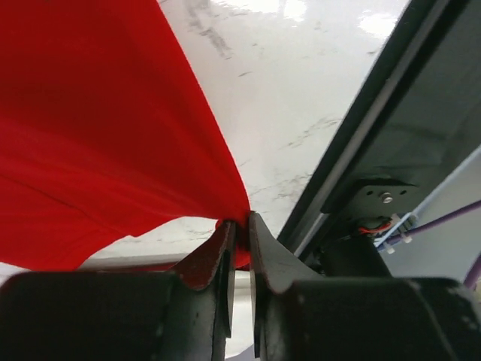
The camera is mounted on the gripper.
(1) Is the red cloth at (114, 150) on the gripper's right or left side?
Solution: Hmm, left.
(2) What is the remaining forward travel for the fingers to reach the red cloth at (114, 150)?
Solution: Around 0.035 meters forward.
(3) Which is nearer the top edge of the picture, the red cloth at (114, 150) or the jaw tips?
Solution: The red cloth at (114, 150) is closer to the top edge than the jaw tips.
